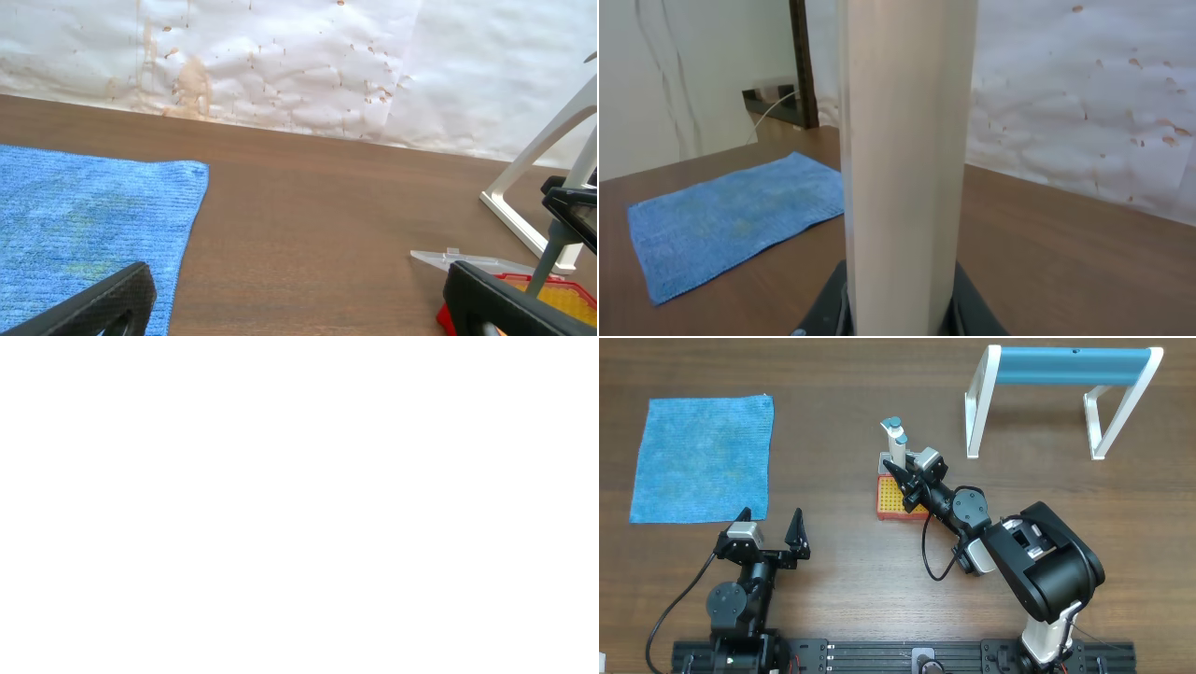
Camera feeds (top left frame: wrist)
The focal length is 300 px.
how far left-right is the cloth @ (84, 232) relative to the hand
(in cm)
22.4 centimeters left
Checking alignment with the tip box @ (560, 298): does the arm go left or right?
right
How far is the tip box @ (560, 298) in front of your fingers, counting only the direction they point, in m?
0.133 meters
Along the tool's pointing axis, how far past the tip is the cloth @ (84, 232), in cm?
16.1 centimeters
